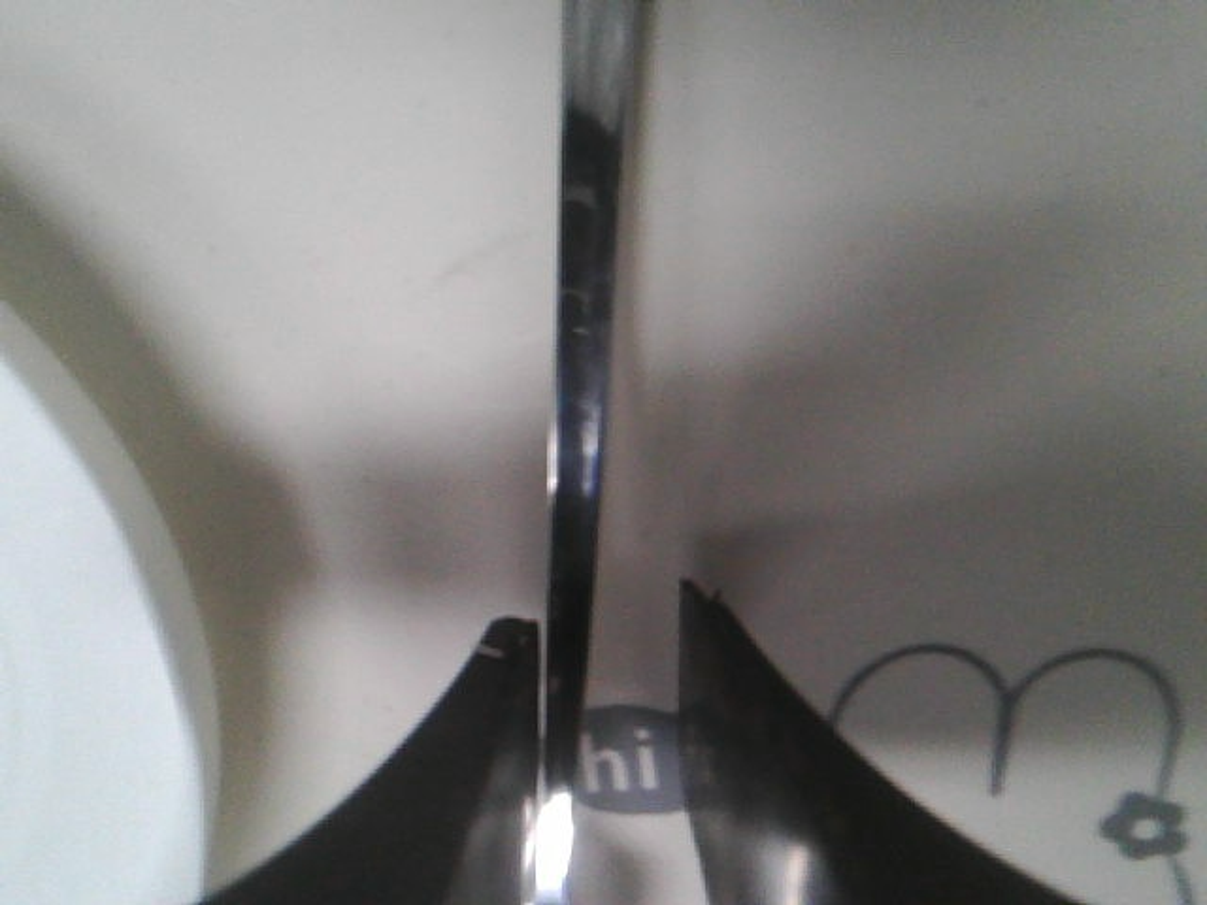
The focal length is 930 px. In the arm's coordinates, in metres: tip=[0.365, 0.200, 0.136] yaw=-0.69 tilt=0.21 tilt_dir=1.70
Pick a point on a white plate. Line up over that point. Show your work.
White plate: at (106, 696)
Where the gripper would land: (638, 627)
Gap right in the picture ≈ -0.078 m
Gap up in the picture ≈ -0.010 m
Picture right, in the arm's axes = (cos(yaw), sin(yaw)) = (cos(-0.69), sin(-0.69)) = (0.771, -0.637)
Picture up, in the arm's axes = (-sin(yaw), cos(yaw)) = (0.637, 0.771)
Move = gap right × picture right + gap up × picture up = -0.078 × (0.771, -0.637) + (-0.010) × (0.637, 0.771) = (-0.067, 0.042) m
Target = tip + move = (0.365, 0.200) + (-0.067, 0.042) = (0.298, 0.242) m
Length of the move = √((-0.067)² + 0.042²) = 0.079 m
Lined up before moving (within 0.02 m)? 0.079 ≥ 0.02, so no
